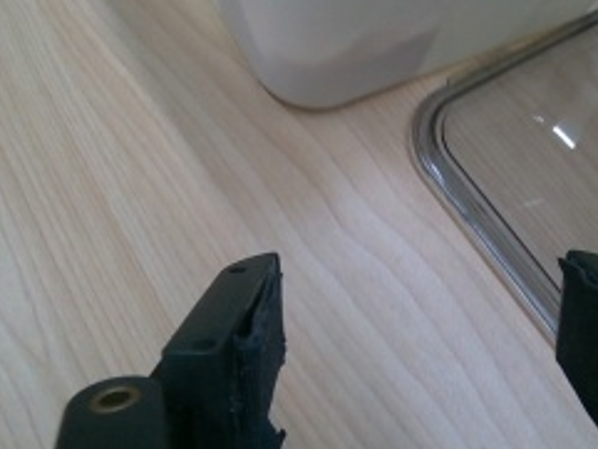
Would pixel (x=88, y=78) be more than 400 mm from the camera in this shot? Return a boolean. False
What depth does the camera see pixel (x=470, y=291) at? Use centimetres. Approx. 20 cm
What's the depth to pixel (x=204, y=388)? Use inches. Approx. 3 in
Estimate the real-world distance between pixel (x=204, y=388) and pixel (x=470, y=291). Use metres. Approx. 0.15 m
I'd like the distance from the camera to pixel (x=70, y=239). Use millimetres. Approx. 195 mm
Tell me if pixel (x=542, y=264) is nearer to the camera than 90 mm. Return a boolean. False
